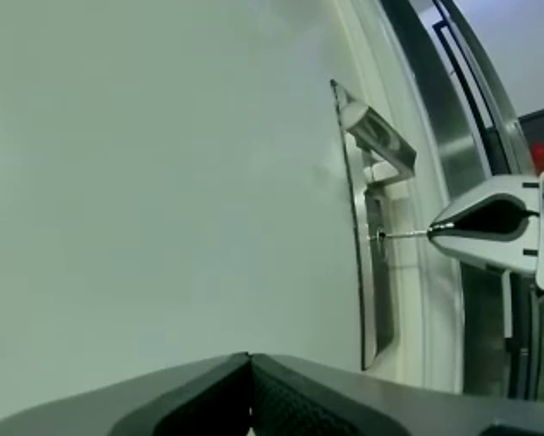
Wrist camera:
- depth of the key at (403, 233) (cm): 31.0
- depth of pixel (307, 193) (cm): 22.9
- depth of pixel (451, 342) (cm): 30.5
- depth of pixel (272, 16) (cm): 26.9
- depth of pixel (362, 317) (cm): 24.5
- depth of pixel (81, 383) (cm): 9.3
